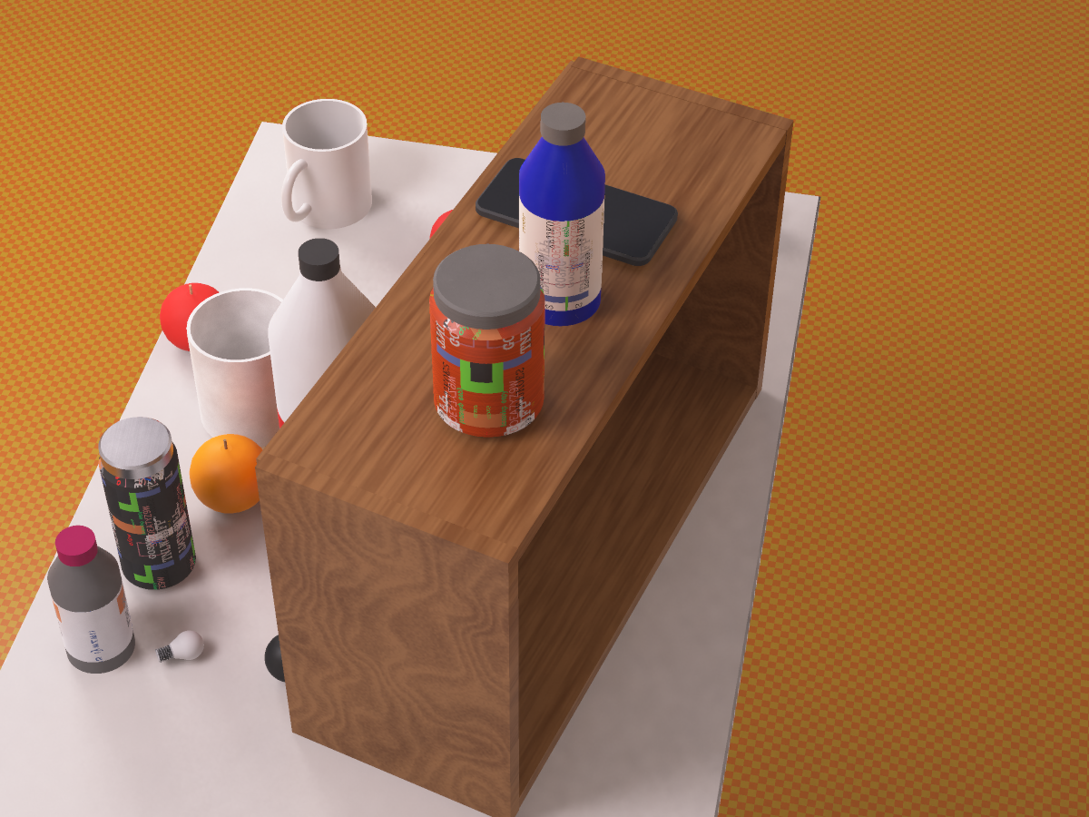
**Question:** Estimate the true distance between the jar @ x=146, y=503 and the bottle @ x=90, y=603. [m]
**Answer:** My estimate is 0.09 m.

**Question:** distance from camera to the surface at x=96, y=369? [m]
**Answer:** About 2.73 m from the camera.

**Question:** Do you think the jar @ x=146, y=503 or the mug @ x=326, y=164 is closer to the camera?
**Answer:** The jar is closer.

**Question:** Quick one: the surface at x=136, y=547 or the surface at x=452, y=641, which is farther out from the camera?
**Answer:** That would be the surface at x=136, y=547.

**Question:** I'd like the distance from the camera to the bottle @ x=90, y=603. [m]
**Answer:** Maybe 1.57 m.

